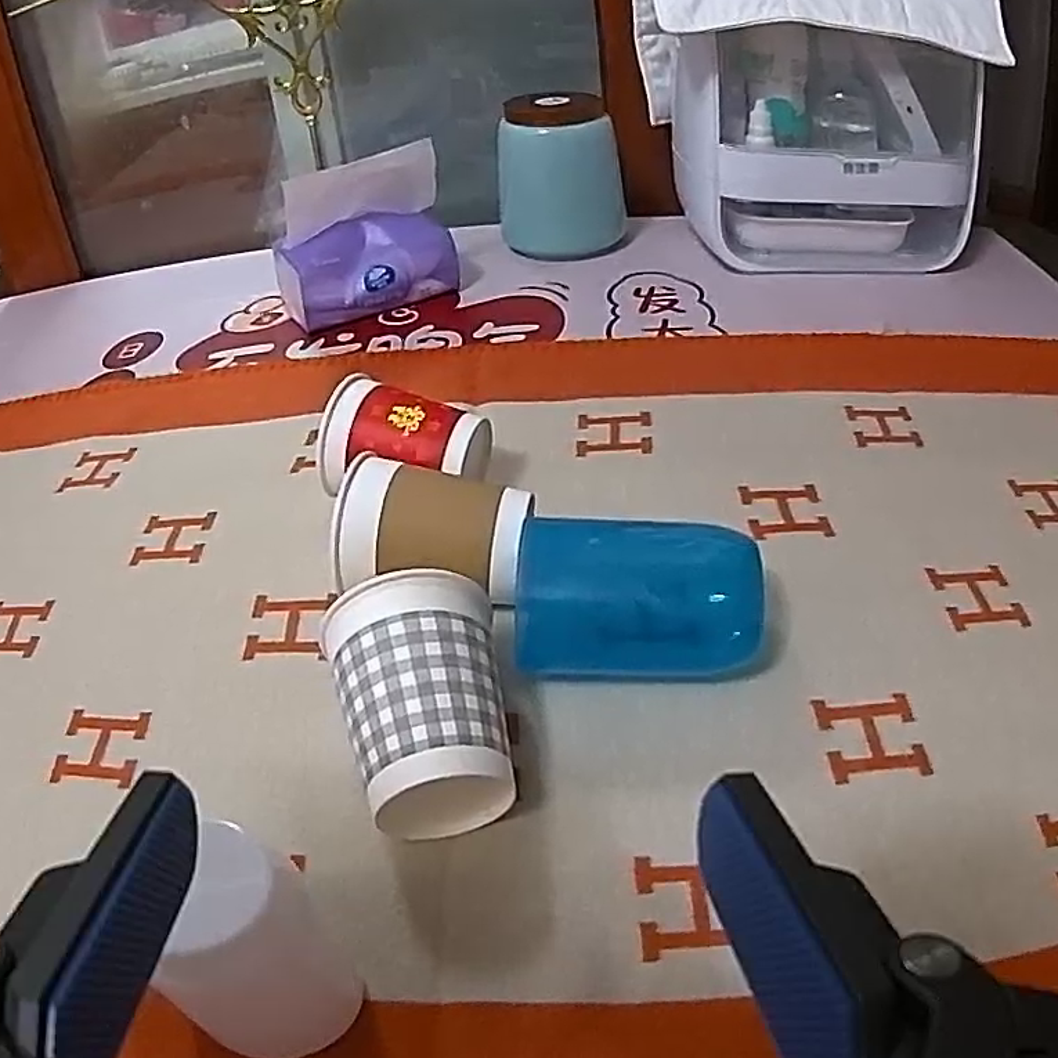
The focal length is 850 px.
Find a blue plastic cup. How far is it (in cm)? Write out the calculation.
Location: (609, 596)
Opposite edges: (515, 595), (764, 606)
Size in the image = sqrt((764 - 515)^2 + (606 - 595)^2) = 249 px
Physical size: about 10.1 cm
Distance from the camera = focal length * physical size / size in the image = 850 * 10.1 / 249 = 34.5 cm
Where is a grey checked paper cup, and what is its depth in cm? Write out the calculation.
Location: (410, 653)
Opposite edges: (398, 571), (436, 836)
Size in the image = sqrt((436 - 398)^2 + (836 - 571)^2) = 268 px
Physical size: about 10.2 cm
Distance from the camera = focal length * physical size / size in the image = 850 * 10.2 / 268 = 32.4 cm
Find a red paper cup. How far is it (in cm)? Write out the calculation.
Location: (371, 415)
Opposite edges: (318, 438), (485, 417)
Size in the image = sqrt((485 - 318)^2 + (438 - 417)^2) = 168 px
Physical size: about 8.7 cm
Distance from the camera = focal length * physical size / size in the image = 850 * 8.7 / 168 = 44.0 cm
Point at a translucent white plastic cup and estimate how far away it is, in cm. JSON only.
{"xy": [255, 971], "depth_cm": 20.9}
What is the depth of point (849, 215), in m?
0.59
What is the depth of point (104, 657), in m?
0.41
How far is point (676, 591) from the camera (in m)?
0.33
